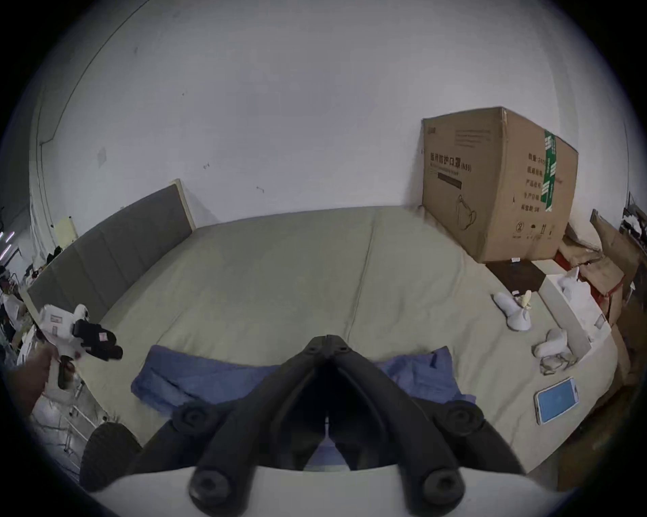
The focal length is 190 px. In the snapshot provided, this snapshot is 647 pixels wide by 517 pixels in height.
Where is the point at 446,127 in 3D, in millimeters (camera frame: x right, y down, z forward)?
(510, -542, 567)

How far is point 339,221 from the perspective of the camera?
887 mm

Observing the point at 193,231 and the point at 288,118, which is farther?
the point at 193,231

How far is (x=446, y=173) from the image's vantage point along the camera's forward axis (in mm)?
670

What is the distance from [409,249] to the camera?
0.619 meters

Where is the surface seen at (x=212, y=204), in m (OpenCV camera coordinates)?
(-0.741, -0.357, 1.116)

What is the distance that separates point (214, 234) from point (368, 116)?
1.064 metres

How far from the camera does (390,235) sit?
0.716 metres

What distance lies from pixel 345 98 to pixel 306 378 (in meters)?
1.108

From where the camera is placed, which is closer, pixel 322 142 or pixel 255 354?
pixel 255 354

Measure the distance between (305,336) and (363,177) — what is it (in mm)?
891

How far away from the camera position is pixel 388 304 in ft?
1.390

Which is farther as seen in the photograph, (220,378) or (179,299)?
(179,299)

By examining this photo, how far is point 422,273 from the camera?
0.503 m

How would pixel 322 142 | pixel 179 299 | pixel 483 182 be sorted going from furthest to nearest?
pixel 322 142 > pixel 179 299 > pixel 483 182

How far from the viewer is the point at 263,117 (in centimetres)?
82.5

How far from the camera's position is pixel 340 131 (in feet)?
2.805

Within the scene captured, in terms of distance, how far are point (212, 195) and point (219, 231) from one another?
279 millimetres

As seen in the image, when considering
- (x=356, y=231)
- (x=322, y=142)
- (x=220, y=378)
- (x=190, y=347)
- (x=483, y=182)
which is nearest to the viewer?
(x=220, y=378)

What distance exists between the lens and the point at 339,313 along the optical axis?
42.3cm

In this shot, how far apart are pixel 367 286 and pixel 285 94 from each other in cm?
101.2

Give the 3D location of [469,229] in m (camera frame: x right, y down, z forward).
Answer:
(0.521, -0.104, 0.556)

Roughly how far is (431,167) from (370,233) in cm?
51.5
